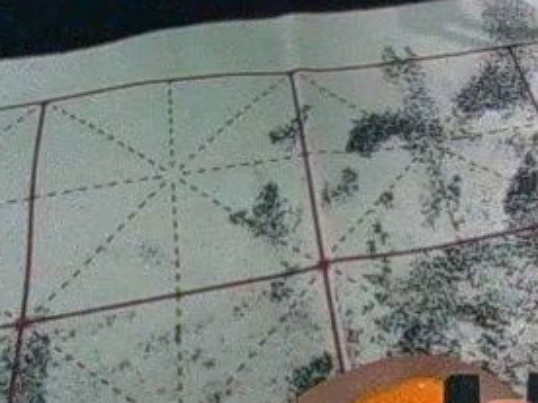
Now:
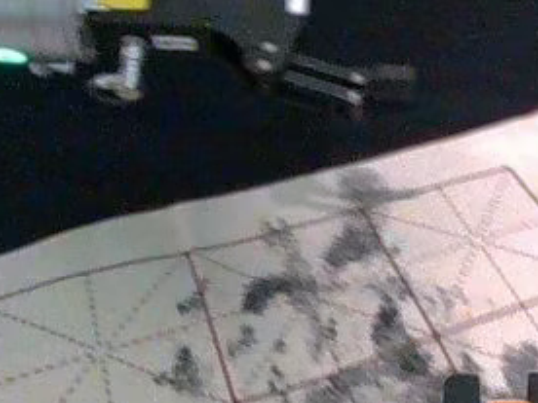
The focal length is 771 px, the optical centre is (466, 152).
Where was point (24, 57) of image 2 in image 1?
out of view
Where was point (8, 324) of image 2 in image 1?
[75, 127]
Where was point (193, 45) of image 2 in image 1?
out of view
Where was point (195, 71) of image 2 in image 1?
out of view
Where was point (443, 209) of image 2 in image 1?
out of view
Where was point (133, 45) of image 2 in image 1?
out of view
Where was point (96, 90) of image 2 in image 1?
out of view
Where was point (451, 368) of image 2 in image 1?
out of view
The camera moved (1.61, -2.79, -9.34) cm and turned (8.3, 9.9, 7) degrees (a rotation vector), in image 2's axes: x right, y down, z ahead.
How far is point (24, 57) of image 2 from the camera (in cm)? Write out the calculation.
In image 1: out of view, so can't triangulate
Depth ≈ 34.4 cm
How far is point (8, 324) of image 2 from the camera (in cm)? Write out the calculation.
In image 1: (75, 127)
Lens distortion: too large to triangulate
Depth ≈ 36.0 cm
